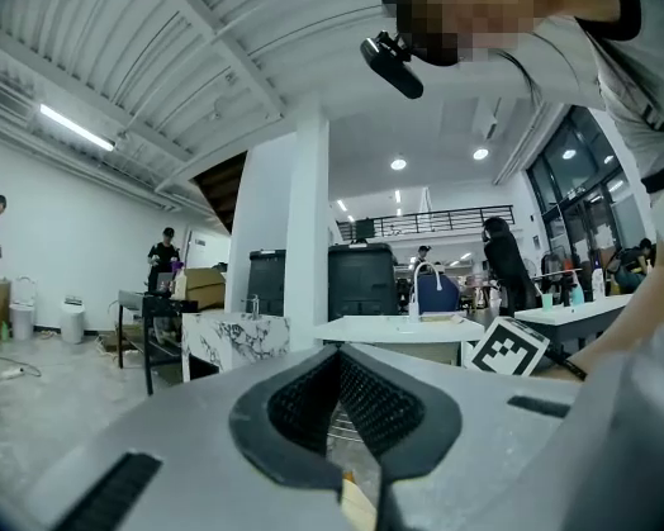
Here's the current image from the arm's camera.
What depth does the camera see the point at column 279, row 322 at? about 1070 millimetres
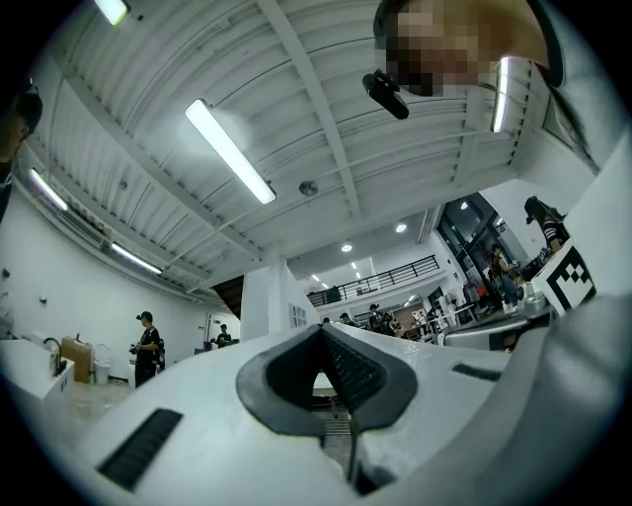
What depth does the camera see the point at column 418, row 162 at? about 1618 millimetres
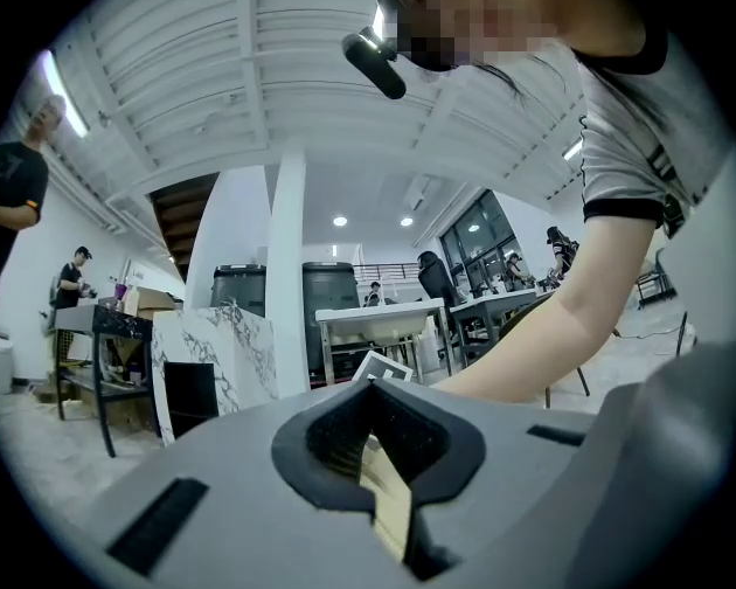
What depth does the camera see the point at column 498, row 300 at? about 1089 millimetres
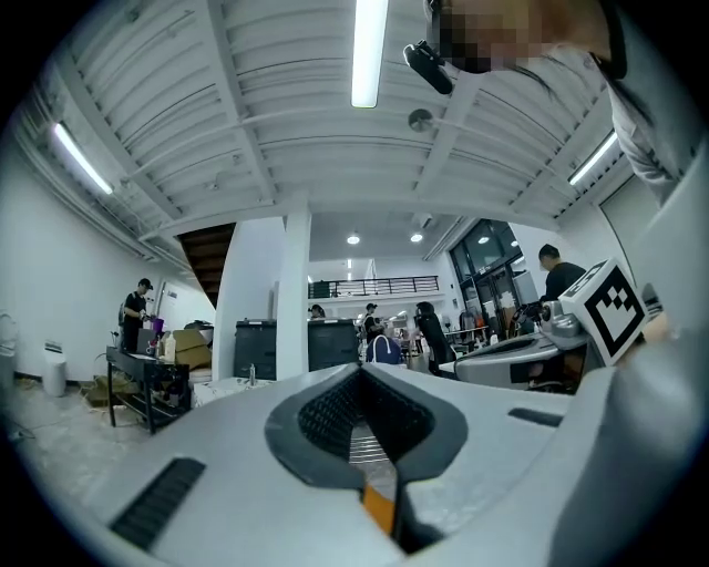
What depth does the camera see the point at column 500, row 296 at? about 4479 millimetres
